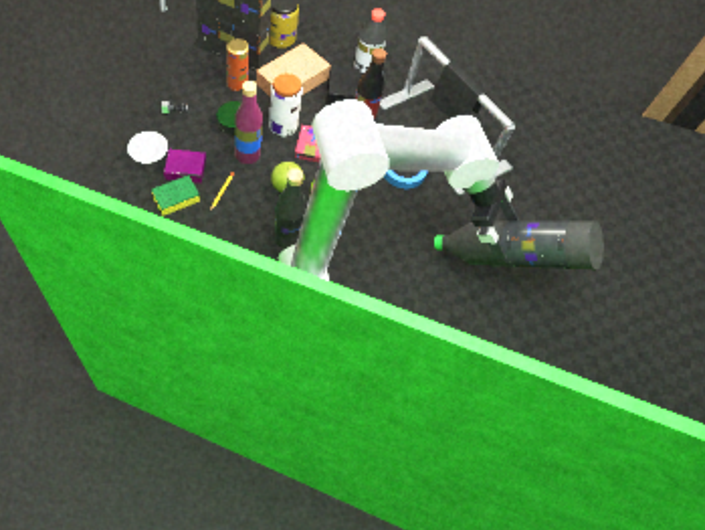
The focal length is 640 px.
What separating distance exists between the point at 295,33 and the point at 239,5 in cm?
23.7

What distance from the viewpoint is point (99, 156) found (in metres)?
2.355

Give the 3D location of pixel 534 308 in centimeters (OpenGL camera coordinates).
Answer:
(36.5, -8.2, -142.3)

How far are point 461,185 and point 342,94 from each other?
1.675 feet

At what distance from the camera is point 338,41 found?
1.722 metres

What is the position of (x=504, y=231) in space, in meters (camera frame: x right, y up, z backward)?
(0.287, 0.070, -1.316)

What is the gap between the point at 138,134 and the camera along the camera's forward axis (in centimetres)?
145.0

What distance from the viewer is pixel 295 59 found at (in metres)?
1.600

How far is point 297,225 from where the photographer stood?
1322 millimetres

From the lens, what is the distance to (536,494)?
128.3 centimetres

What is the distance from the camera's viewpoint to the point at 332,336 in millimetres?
1011

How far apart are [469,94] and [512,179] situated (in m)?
0.249

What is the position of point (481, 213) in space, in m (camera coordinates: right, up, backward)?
(0.233, 0.100, -1.241)

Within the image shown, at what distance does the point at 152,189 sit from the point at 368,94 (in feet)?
1.759

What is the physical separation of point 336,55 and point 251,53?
24.2 cm

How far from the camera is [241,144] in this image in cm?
142.5

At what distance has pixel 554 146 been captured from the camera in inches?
64.82
